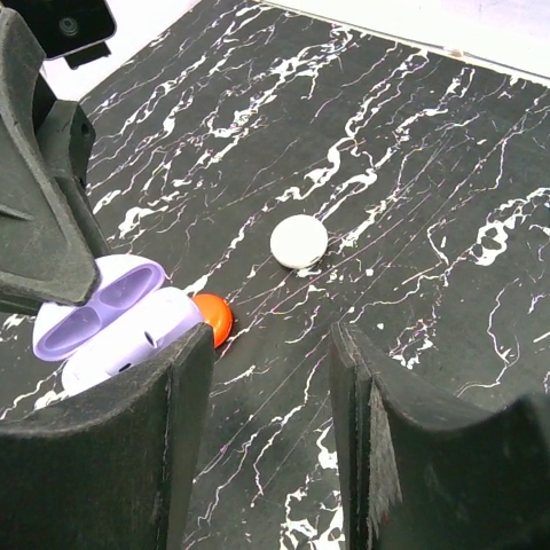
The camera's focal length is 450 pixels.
Query: In the real world, how wide is the white puck seen at 299,243? (Unit: cm) Answer in a sentence.
Result: The width across the white puck seen at 299,243 works out to 5.0 cm.
Query: What's the spatial distance between the white puck seen at 299,243 and the case seen at 111,321? (Unit: cm) Answer in a sentence.
Result: Taking depth into account, the white puck seen at 299,243 and the case seen at 111,321 are 24.6 cm apart.
Query: Camera-wise, the white puck seen at 299,243 or the case seen at 111,321, which is closer? Answer in a sentence.
Result: Out of the white puck seen at 299,243 and the case seen at 111,321, closest to the camera is the case.
